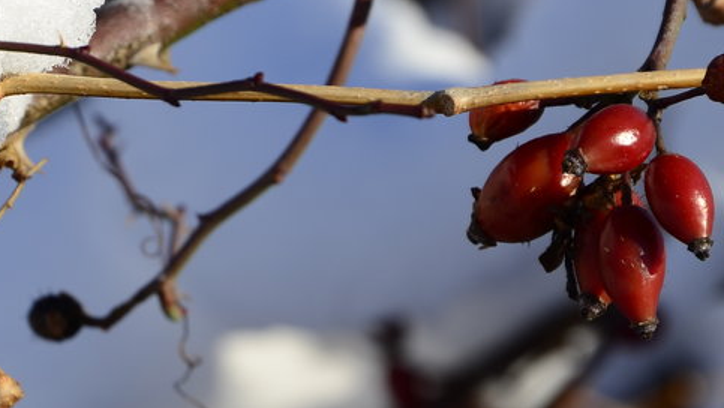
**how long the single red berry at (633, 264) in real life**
1.7cm

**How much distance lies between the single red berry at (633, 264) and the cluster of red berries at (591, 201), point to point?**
1.4cm

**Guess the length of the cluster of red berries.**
3.6cm

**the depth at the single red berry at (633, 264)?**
25.9cm

